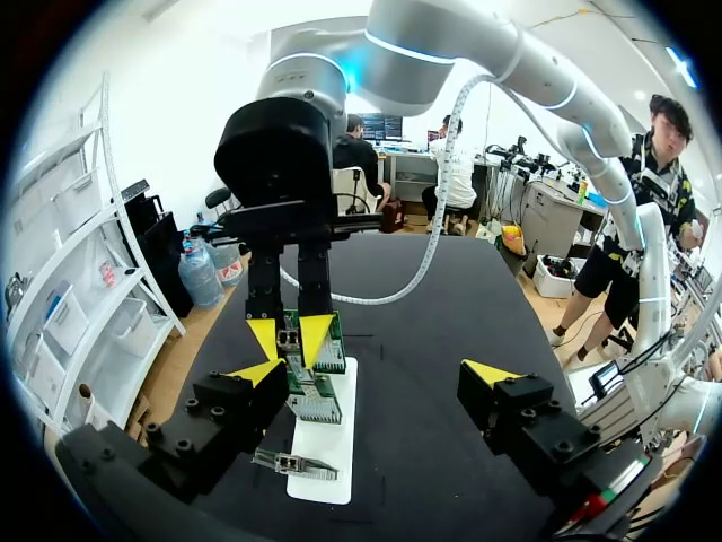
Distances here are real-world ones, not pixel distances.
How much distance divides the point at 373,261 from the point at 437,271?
0.155 metres

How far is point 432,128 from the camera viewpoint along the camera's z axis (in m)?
2.326

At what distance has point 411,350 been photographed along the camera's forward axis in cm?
38.0

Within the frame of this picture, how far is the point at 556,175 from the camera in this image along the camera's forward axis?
6.750ft

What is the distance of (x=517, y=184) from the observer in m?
1.838

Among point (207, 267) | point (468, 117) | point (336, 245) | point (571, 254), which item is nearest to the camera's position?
point (336, 245)

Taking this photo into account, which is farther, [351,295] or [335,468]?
[351,295]

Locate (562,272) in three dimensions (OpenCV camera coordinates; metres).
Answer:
(1.523, -0.028, 1.457)

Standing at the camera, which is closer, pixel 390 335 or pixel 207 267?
pixel 390 335

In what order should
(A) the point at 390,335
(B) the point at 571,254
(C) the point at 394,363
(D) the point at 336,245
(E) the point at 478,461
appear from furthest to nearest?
(B) the point at 571,254, (D) the point at 336,245, (A) the point at 390,335, (C) the point at 394,363, (E) the point at 478,461

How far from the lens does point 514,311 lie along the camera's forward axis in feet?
1.449

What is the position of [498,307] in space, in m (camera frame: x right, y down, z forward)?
(0.267, 0.067, 0.452)

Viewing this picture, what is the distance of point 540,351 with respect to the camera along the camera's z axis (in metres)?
0.354

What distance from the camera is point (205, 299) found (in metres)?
1.396

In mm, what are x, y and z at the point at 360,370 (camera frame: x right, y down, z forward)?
(-19, 147, 348)

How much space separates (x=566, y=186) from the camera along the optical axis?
1923mm

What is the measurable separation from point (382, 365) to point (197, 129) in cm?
257.8

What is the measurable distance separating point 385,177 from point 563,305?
6.861ft

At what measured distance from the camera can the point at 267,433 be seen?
25.4 centimetres

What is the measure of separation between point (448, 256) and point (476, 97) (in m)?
2.702

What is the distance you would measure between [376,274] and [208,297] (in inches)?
57.85

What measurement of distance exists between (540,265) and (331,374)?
6.121 feet

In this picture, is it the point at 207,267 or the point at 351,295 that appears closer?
the point at 351,295
